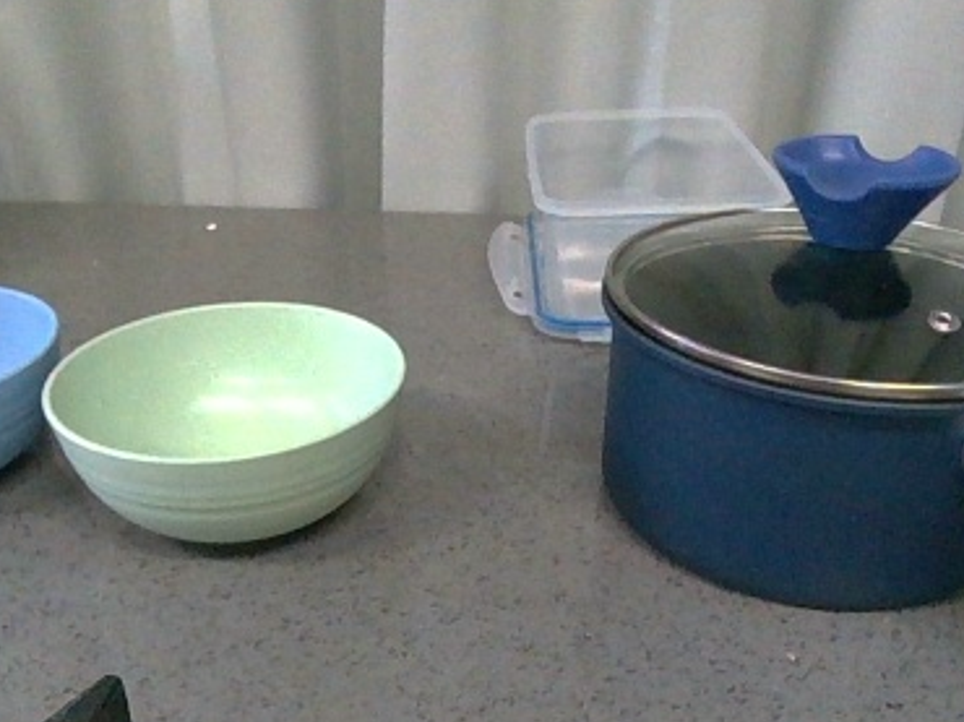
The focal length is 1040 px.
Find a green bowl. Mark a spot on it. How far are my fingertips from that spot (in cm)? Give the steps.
Where the fingertips would meet: at (533, 707), depth ~ 10.0 cm
Green bowl: at (222, 423), depth ~ 43.8 cm
Forward = object depth - fingertip depth = 43.8 - 10.0 = 33.8 cm
Right of the fingertips ~ -10.4 cm
Down from the fingertips ~ -4.4 cm
Distance = sqrt(forward**2 + right**2 + down**2) = sqrt(33.8**2 + (-10.4)**2 + (-4.4)**2) = 35.6 cm
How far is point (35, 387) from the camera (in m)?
0.401
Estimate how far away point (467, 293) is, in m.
0.609
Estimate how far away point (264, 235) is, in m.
0.697
